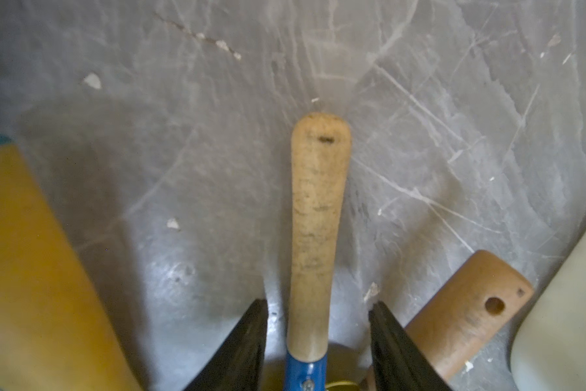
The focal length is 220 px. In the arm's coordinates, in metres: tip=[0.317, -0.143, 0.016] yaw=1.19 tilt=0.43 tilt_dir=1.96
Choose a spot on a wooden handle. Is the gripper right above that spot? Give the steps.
Wooden handle: at (485, 292)
Spot straight below the gripper: (313, 312)
Offset right in the image ≈ 0.066 m
Offset up in the image ≈ 0.010 m
Image right, in the arm's axes = (cos(yaw), sin(yaw)) = (cos(1.19), sin(1.19)) = (0.372, 0.928)
Image up, in the arm's axes = (-sin(yaw), cos(yaw)) = (-0.928, 0.372)
Move = offset right * image right + offset up * image up = 0.066 * (0.372, 0.928) + 0.010 * (-0.928, 0.372) = (0.015, 0.065) m
Goal = tip + move = (0.317, -0.143) + (0.015, 0.065) = (0.332, -0.078) m
Length of the move = sqrt(0.015^2 + 0.065^2) = 0.067 m
Lined up (within 0.02 m)? 0.067 >= 0.02, so no
